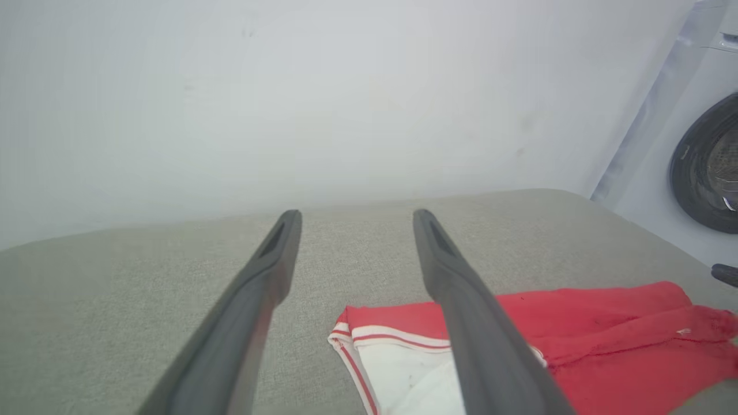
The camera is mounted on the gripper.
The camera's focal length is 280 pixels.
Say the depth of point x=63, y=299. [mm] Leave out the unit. 267
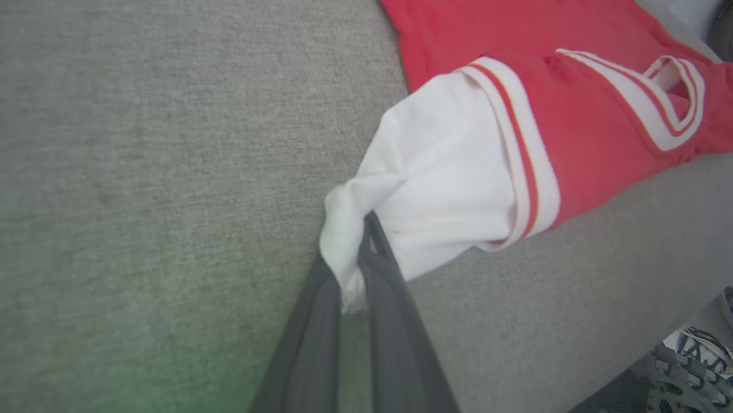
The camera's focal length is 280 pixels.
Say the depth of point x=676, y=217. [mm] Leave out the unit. 166
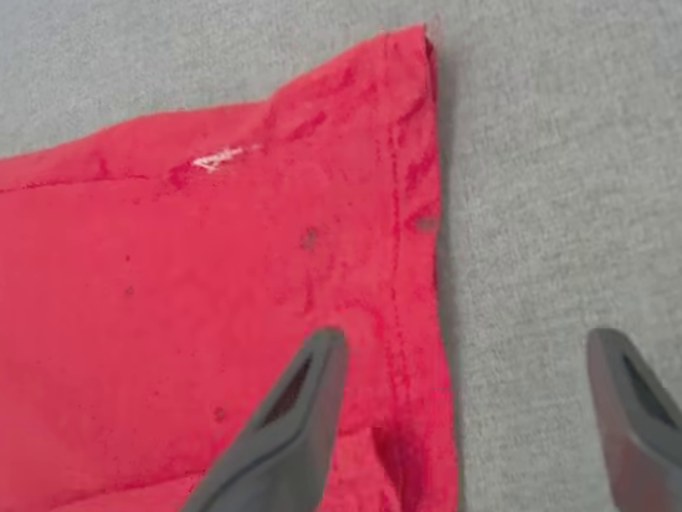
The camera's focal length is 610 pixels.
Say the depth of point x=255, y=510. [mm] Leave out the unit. 74
